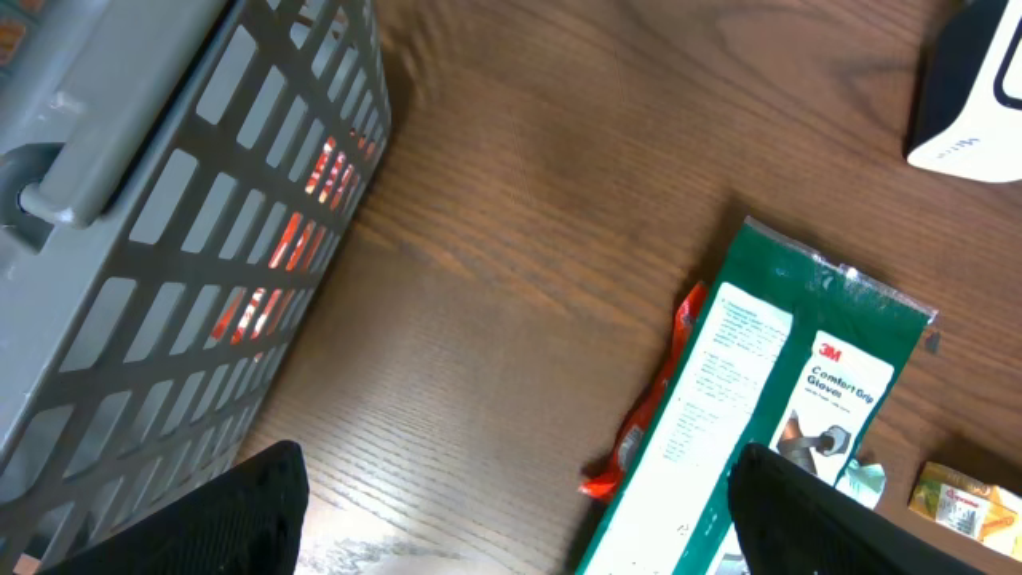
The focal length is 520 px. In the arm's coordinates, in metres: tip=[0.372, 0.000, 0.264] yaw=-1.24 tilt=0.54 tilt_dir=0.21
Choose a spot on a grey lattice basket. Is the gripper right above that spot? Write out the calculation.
Grey lattice basket: pixel (154, 297)
Spot straight below the gripper: (485, 367)
Gap right in the picture ~ -0.100 m
Gap up in the picture ~ 0.034 m
Picture right, in the arm's axes = (cos(yaw), sin(yaw)) = (cos(-1.24), sin(-1.24)) = (0.325, -0.946)
Picture up, in the arm's axes = (-sin(yaw), cos(yaw)) = (0.946, 0.325)
Move = gap right * picture right + gap up * picture up = -0.100 * (0.325, -0.946) + 0.034 * (0.946, 0.325) = (0.000, 0.106) m
Goal = tip + move = (0.372, 0.000) + (0.000, 0.106) = (0.372, 0.106) m
Distance to move = sqrt(0.000**2 + 0.106**2) = 0.106 m
Lined up (within 0.02 m)? 0.106 >= 0.02, so no
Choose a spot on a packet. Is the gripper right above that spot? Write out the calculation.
Packet: pixel (807, 333)
Spot straight below the gripper: (485, 367)
Gap right in the picture ~ 0.204 m
Gap up in the picture ~ 0.026 m
Picture right, in the arm's axes = (cos(yaw), sin(yaw)) = (cos(-1.24), sin(-1.24)) = (0.325, -0.946)
Picture up, in the arm's axes = (-sin(yaw), cos(yaw)) = (0.946, 0.325)
Move = gap right * picture right + gap up * picture up = 0.204 * (0.325, -0.946) + 0.026 * (0.946, 0.325) = (0.091, -0.185) m
Goal = tip + move = (0.372, 0.000) + (0.091, -0.185) = (0.463, -0.185) m
Distance to move = sqrt(0.091**2 + (-0.185)**2) = 0.206 m
Lined up (within 0.02 m)? 0.206 >= 0.02, so no
